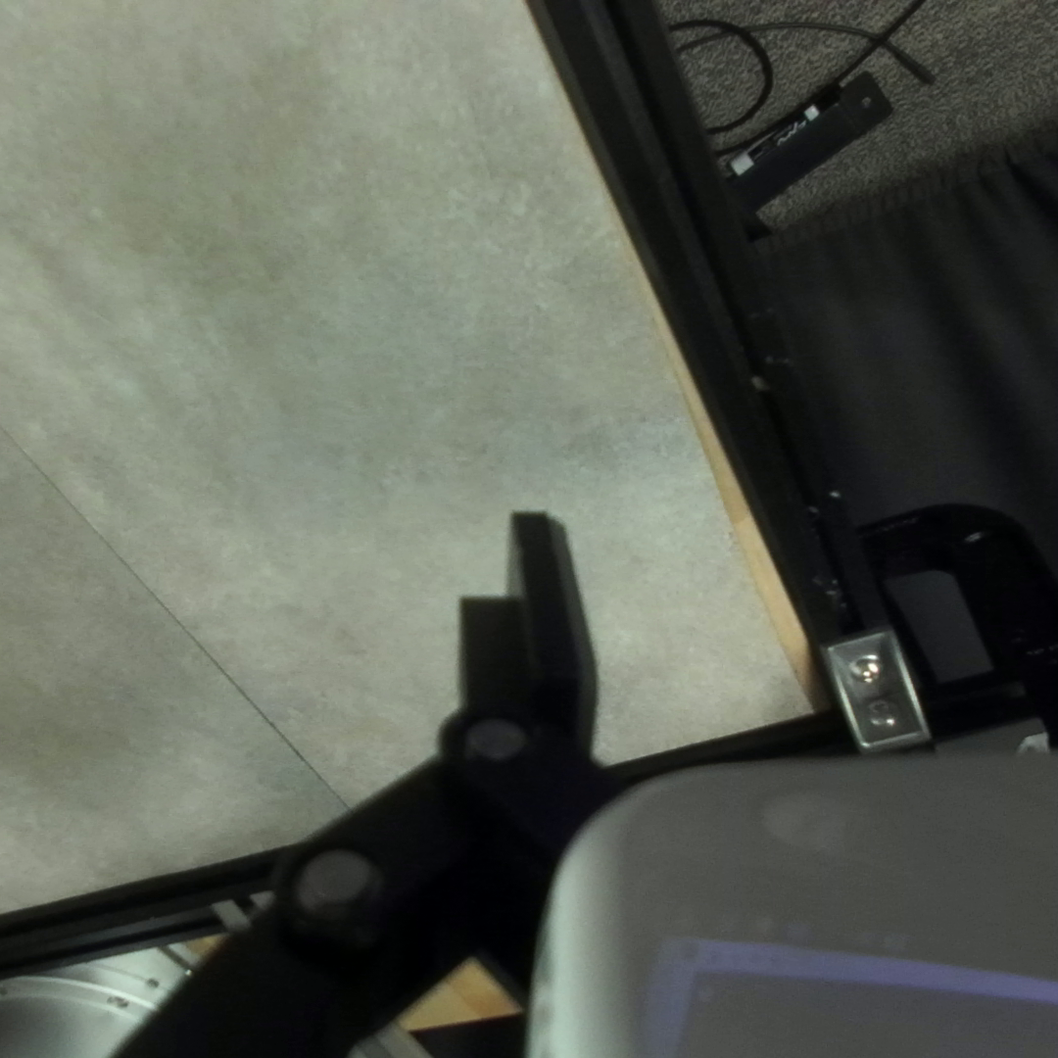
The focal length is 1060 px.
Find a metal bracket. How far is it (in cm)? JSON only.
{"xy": [875, 685], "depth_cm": 29.0}
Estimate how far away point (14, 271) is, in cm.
24.6
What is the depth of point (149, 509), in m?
0.289
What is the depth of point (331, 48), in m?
0.207
